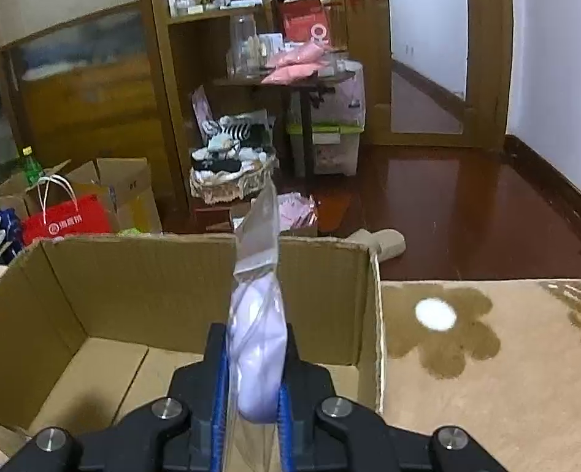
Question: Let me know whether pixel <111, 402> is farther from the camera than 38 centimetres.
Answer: No.

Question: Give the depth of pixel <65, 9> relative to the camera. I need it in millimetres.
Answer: 951 millimetres.

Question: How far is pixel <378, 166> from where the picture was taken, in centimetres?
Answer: 168.2 centimetres.

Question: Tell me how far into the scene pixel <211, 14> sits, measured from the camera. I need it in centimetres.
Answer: 99.4 centimetres.

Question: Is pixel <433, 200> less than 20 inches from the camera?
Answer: No.

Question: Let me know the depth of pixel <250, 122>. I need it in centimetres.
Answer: 134.9 centimetres.

